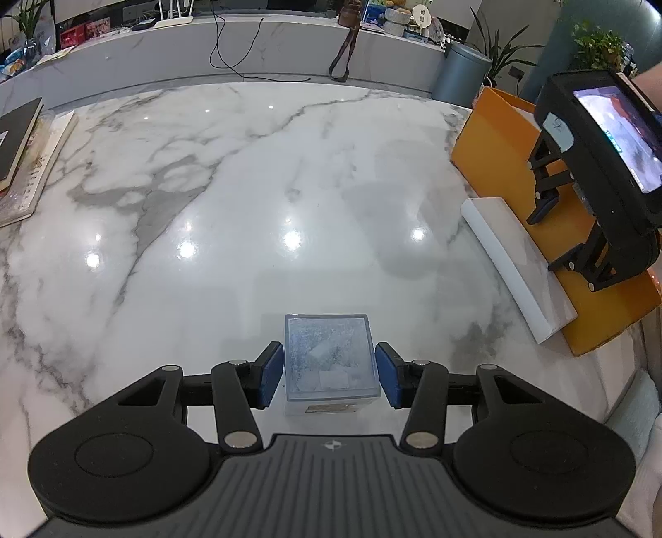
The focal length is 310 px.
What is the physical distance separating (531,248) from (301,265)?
216 mm

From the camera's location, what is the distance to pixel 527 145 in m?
0.247

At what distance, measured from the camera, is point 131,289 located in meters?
0.187

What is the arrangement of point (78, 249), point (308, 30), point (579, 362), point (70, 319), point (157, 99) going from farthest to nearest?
point (308, 30), point (157, 99), point (579, 362), point (78, 249), point (70, 319)

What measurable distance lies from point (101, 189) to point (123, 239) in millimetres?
81

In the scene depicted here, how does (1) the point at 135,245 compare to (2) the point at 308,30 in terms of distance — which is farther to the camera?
(2) the point at 308,30

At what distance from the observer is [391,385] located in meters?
0.110

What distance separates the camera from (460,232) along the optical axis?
0.936ft

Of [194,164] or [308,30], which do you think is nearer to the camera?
[194,164]

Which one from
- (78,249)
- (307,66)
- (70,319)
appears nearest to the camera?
(70,319)

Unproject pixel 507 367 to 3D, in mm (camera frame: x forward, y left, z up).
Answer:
(212, -140, -73)

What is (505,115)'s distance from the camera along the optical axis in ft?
0.858

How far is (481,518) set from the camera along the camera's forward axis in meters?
0.036

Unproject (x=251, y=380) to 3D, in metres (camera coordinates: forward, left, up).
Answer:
(0.101, 0.028, -0.036)

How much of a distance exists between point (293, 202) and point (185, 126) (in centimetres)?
18.2

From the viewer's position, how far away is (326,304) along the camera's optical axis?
8.40 inches

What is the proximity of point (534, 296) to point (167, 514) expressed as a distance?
27.3 cm

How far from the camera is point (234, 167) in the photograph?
27.4 centimetres

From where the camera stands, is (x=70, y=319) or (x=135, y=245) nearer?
(x=70, y=319)

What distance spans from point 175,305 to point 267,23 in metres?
1.499

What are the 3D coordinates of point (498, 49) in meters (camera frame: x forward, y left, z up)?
(1.410, -1.093, 1.495)

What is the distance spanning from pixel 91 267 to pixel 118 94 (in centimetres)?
151.1

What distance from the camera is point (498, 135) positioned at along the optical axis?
0.914ft
